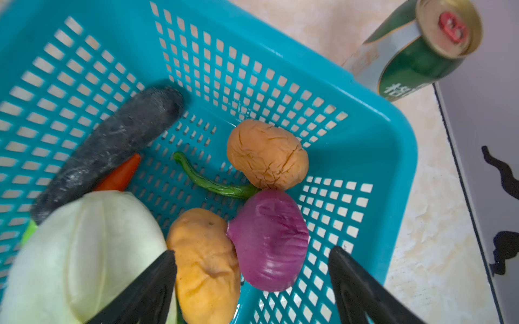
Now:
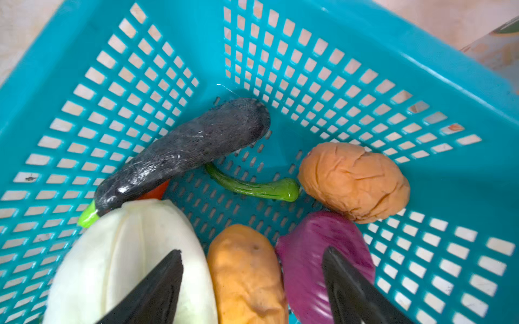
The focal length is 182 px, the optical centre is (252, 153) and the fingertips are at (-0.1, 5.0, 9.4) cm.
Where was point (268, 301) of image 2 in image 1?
[219, 265]
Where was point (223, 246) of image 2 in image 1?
[181, 223]
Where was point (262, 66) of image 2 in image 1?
[197, 69]
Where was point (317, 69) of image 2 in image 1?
[236, 70]
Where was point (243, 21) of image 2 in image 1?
[172, 33]
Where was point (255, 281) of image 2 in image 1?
[208, 249]
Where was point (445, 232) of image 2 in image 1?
[341, 188]
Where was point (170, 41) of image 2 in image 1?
[109, 50]
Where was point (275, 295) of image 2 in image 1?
[226, 260]
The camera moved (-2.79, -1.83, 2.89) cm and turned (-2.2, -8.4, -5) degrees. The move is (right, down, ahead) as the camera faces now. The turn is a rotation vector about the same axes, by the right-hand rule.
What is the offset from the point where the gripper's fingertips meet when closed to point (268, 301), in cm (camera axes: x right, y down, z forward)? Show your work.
Match in image 1: (219, 265)
Lens distortion: small
Without the rotation = (219, 265) rotated by (2.2, 8.4, 5) degrees = (238, 252)
Shift in y = 252 - 301 = -49 px
Pixels from centre = 252 - 153 = 99 px
Depth = (focal length * move down - pixels from centre * move ahead) / shift = (182 * (-1.83) - 99 * 2.89) / (-49) = (-333.06 - 286.11) / (-49) = -619.17 / (-49) = 12.6 cm
Right of the camera ≈ 1.1 cm
Down from the camera ≈ 9.6 cm
From the fingertips = (right, down, depth) - fingertips = (1.1, 9.6, 12.6) - (-0.1, 5.0, 9.4) = (1.2, 4.6, 3.2) cm
Is that point where the fingertips would close? no
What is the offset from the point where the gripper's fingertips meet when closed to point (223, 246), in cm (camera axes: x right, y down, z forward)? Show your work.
Match in image 1: (181, 223)
Lens distortion: small
Without the rotation = (181, 223) rotated by (2.2, 8.4, 5) degrees = (206, 207)
Shift in y = 207 - 246 = -39 px
Pixels from centre = 207 - 153 = 54 px
Depth = (focal length * move down - pixels from centre * move ahead) / shift = (182 * (-1.83) - 54 * 2.89) / (-39) = (-333.06 - 156.06) / (-39) = -489.12 / (-39) = 12.5 cm
Right of the camera ≈ -1.9 cm
Down from the camera ≈ 6.0 cm
From the fingertips = (right, down, depth) - fingertips = (-1.9, 6.0, 12.5) - (-0.1, 5.0, 9.4) = (-1.8, 1.0, 3.1) cm
Is that point where the fingertips would close? no
